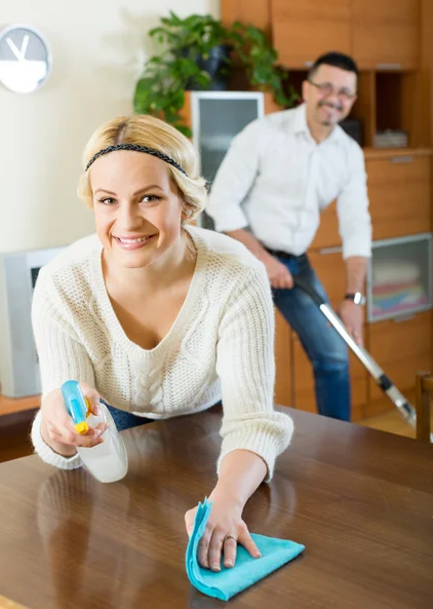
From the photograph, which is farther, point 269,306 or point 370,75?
point 370,75

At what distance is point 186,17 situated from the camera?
3.89 m

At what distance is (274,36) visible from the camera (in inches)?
157

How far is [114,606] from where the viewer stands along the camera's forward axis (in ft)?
3.80

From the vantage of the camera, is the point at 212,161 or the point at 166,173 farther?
the point at 212,161

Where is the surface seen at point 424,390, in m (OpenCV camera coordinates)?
(0.44, 0.18, 1.94)

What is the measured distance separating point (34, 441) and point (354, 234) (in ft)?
6.51

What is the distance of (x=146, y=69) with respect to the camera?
150 inches

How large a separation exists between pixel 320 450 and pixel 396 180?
9.84ft

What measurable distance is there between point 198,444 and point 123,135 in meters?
0.59

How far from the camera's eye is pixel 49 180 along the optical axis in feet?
11.9

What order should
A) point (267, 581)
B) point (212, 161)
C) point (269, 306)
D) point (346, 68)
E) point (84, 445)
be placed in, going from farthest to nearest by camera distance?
point (212, 161), point (346, 68), point (269, 306), point (84, 445), point (267, 581)

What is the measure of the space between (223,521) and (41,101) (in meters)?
2.55

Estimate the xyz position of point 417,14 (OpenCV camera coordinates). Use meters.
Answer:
(1.02, -1.47, 4.65)

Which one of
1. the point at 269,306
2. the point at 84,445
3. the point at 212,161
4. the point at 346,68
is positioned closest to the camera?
the point at 84,445

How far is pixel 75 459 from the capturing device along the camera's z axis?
1626mm

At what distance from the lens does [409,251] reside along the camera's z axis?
183 inches

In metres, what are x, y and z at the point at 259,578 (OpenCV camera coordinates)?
(0.06, 0.37, 1.23)

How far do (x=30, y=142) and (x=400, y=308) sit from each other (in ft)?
6.74

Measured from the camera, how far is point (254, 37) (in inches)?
153

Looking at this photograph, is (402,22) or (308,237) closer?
(308,237)

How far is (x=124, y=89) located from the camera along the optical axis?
150 inches

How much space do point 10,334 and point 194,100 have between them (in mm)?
1226
